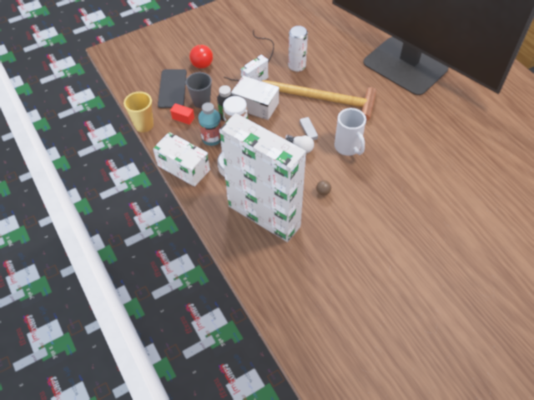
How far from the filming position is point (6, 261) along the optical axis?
7.715 feet

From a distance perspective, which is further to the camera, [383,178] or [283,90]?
[283,90]

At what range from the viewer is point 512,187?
150.7 centimetres

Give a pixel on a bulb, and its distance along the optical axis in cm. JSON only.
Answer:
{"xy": [301, 142], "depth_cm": 154.6}

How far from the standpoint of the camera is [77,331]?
2179 mm

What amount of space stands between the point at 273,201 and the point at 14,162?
177.6cm

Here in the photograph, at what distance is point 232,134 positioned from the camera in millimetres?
1226

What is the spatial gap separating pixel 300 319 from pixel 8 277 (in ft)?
4.913

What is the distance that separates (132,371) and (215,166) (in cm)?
91.0

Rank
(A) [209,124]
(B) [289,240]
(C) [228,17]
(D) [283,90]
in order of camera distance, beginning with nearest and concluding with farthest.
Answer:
(B) [289,240]
(A) [209,124]
(D) [283,90]
(C) [228,17]

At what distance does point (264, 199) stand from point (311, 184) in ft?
0.730

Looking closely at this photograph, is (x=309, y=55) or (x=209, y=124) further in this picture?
(x=309, y=55)

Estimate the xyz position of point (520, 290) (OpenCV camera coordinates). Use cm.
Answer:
(58.8, 21.0, 134.2)

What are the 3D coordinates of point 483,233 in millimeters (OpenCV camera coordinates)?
(536, 84, 1429)

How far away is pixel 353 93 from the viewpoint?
170.5 centimetres

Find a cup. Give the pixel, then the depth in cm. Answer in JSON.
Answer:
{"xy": [199, 84], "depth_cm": 167.2}

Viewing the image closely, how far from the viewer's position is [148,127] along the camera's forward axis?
161.4cm

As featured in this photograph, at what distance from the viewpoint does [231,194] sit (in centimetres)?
142.5

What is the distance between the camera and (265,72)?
5.643ft
